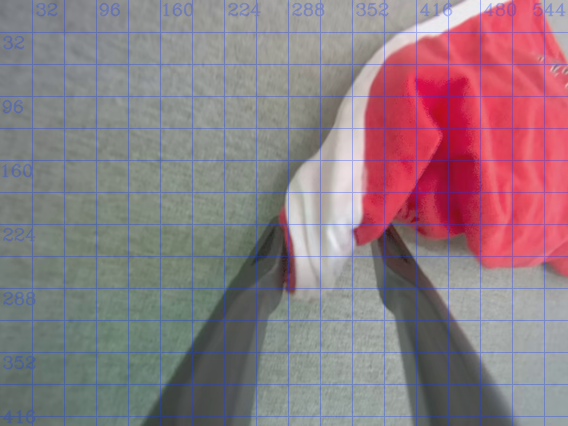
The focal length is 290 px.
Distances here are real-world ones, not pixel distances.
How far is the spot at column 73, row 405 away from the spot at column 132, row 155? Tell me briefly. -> 0.08m or so.
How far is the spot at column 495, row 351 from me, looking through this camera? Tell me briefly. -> It's about 0.17m away.
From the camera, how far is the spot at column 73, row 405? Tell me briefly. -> That's 0.10m.
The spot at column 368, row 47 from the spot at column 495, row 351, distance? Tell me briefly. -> Around 0.20m, point to point.
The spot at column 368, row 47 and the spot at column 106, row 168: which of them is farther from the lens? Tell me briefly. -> The spot at column 368, row 47 is farther.
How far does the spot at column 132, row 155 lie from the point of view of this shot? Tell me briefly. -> Roughly 0.09m from the viewpoint.
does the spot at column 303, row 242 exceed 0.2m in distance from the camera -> No.
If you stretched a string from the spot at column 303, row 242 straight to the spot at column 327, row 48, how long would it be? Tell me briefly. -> That's roughly 0.08m.
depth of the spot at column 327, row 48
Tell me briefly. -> Looks like 0.11m.
